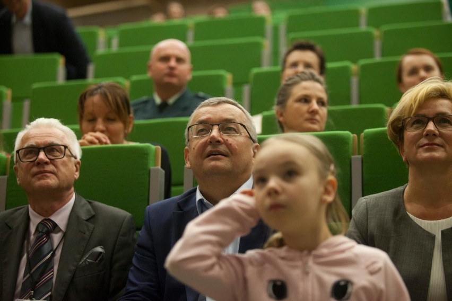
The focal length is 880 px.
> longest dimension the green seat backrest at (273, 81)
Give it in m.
~0.412 m
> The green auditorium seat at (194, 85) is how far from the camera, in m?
~3.743 m
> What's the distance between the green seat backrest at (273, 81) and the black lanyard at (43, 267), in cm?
~156.9 cm
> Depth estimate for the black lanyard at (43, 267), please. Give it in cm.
~237.4 cm
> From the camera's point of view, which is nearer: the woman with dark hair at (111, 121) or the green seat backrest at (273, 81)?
the woman with dark hair
